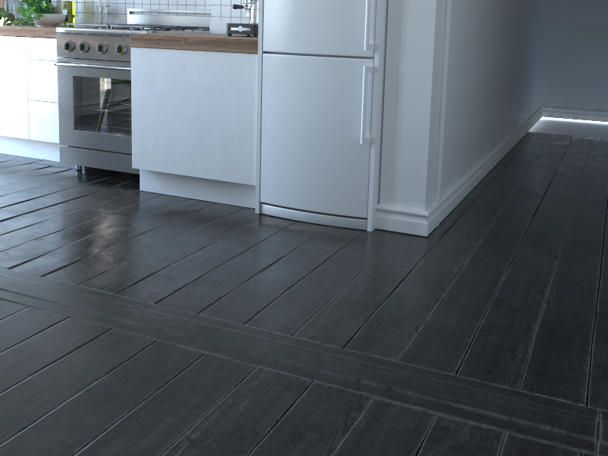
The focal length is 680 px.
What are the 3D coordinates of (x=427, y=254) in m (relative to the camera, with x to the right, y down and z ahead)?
(0.53, 0.11, 2.93)

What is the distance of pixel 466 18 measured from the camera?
3.43 metres

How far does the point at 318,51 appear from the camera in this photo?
10.0ft

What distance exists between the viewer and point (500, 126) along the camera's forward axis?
4.86m

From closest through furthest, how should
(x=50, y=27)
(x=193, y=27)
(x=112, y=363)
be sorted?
(x=112, y=363) → (x=193, y=27) → (x=50, y=27)

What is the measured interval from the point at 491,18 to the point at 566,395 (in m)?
2.85

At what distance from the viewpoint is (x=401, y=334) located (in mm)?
2210

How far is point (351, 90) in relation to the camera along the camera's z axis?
305 cm

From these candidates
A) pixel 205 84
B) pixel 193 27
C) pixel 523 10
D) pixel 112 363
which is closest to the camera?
pixel 112 363

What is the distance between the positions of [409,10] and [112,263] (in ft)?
5.45

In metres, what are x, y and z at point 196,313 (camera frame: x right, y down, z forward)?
(-0.36, 0.28, 2.33)

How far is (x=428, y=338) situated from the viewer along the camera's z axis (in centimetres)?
219

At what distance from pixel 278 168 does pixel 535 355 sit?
163cm

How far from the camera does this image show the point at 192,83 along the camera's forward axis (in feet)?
11.3

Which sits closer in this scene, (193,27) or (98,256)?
(98,256)

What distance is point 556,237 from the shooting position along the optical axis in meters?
3.18

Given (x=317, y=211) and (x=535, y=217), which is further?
(x=535, y=217)

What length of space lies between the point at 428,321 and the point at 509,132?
3427 mm

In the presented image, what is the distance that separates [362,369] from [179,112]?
2001 millimetres

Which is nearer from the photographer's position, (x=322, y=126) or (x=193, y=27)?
(x=322, y=126)

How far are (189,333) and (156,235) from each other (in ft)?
3.30

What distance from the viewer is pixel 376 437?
5.56ft

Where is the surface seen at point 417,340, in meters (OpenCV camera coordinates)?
(0.35, 0.35, 2.17)
